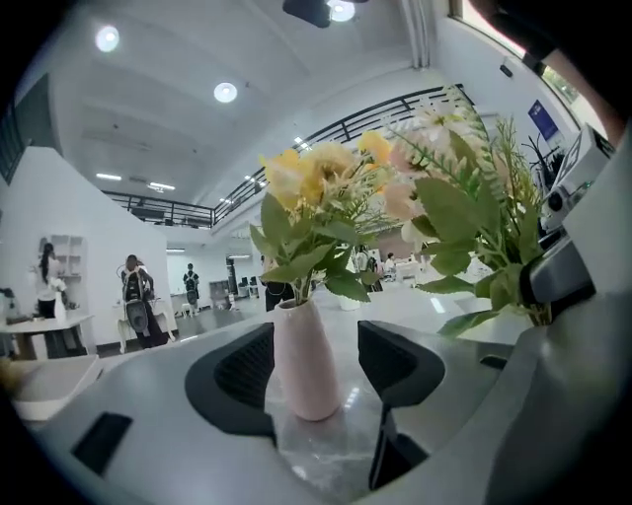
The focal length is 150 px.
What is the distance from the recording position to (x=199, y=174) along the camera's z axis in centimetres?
458.6

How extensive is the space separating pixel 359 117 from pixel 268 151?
11.682 feet

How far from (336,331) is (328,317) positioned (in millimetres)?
115

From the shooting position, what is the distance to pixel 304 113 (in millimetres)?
3451

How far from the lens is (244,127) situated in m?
3.533

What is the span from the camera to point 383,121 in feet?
6.687

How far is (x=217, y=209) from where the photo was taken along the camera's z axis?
4637mm

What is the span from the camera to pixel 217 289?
16.092 ft

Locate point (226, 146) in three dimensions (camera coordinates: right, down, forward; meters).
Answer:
(-3.063, -3.587, 3.961)

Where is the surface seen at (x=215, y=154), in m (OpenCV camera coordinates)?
(-3.570, -3.454, 4.094)

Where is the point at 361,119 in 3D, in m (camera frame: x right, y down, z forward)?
(0.837, -2.483, 2.184)

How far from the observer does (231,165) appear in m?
4.678

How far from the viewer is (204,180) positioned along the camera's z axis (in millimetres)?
4963

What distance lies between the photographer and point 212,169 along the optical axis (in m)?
4.593

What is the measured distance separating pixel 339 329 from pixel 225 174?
6781mm

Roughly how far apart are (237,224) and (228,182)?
3.349 meters
